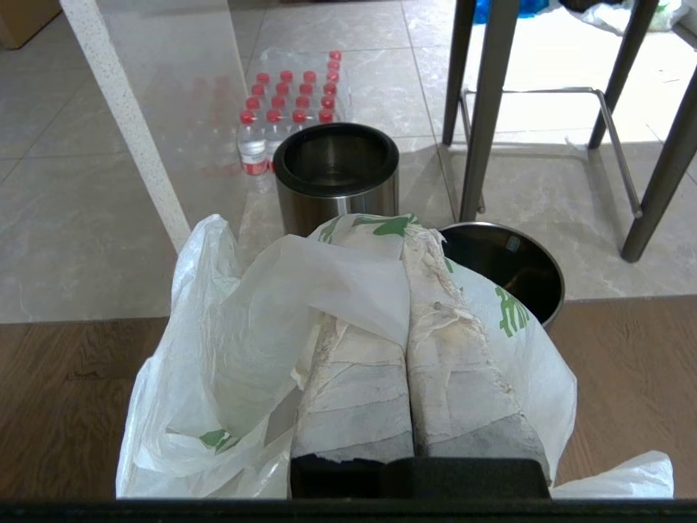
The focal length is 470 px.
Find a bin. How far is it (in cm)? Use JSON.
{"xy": [336, 160], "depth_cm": 82.9}
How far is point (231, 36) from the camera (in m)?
1.135
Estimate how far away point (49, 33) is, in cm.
204.3
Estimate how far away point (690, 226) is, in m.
1.056
